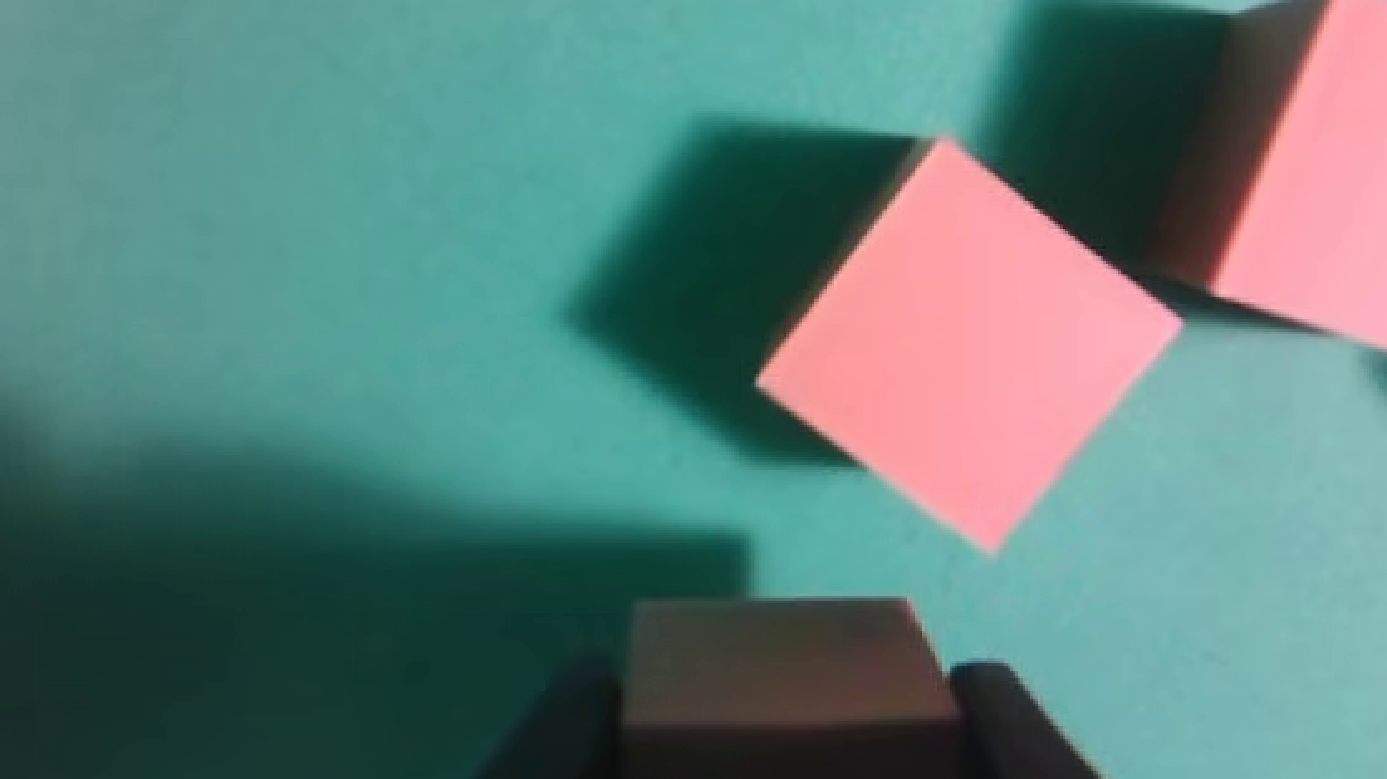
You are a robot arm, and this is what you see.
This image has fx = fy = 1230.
Query: Can I get the width of the square-set pink cube at [968, 343]? Use a full sentence.
Result: To grasp the square-set pink cube at [968, 343], the gripper must open about 3.1 cm.
Query: How far into the scene is the square-set pink cube at [968, 343], counting from the camera? Use a full sentence.
Result: The square-set pink cube at [968, 343] sits 12.3 cm from the camera.
